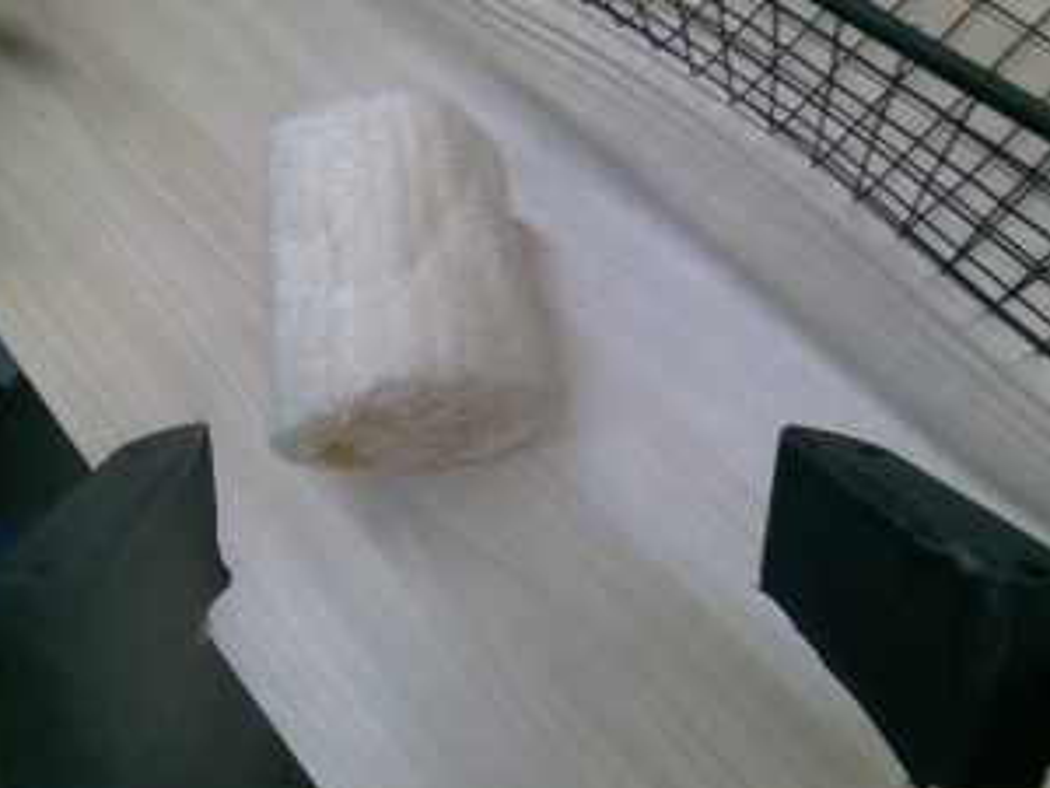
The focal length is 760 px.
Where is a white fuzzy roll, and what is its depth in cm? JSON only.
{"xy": [404, 330], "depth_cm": 15.2}
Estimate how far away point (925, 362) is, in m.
0.17
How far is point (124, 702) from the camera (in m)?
0.07
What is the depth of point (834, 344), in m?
0.18
